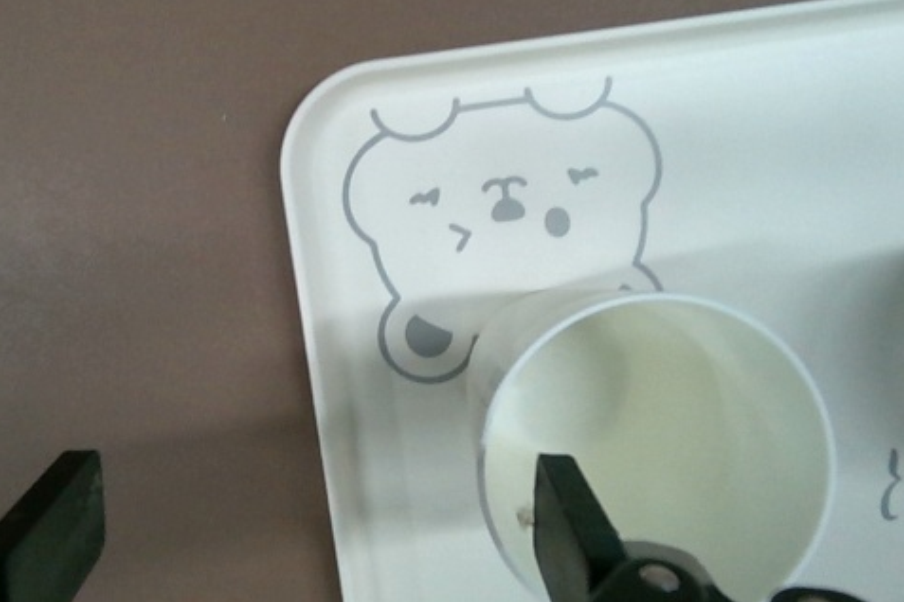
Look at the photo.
> If the cup at pixel (x=688, y=415) were pushed to the left in the image, would it end up nearer the photo's centre?
yes
> Where would you grab the cup at pixel (x=688, y=415), its right or left side, to pull it in toward the middle of the image?
left
> To move the tray at pixel (x=760, y=161) to the centre of the picture, should it be slid right or left?
left
